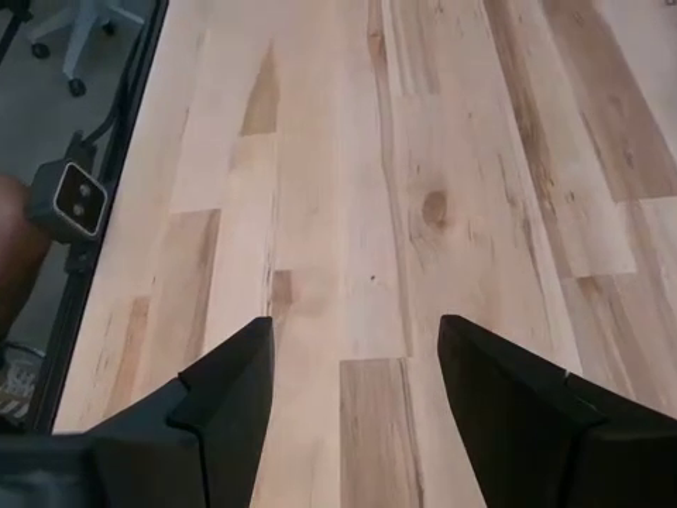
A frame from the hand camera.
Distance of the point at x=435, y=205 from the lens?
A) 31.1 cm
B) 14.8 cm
A

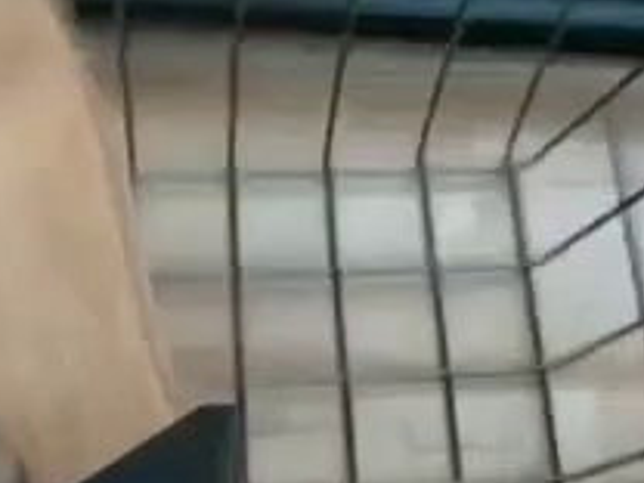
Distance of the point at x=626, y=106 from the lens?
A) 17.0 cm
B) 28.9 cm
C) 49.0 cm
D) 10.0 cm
B

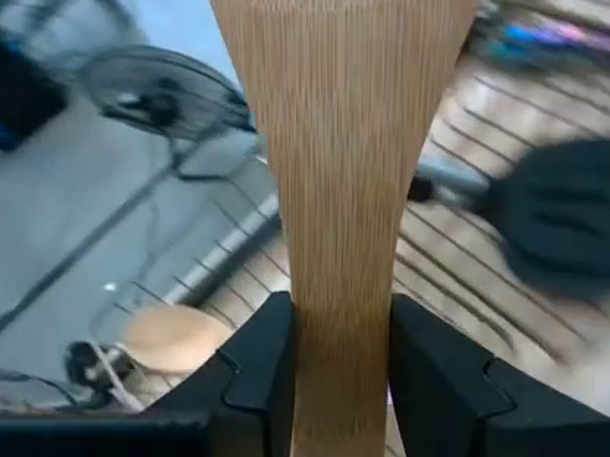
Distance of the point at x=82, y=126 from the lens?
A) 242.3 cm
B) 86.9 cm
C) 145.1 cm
A

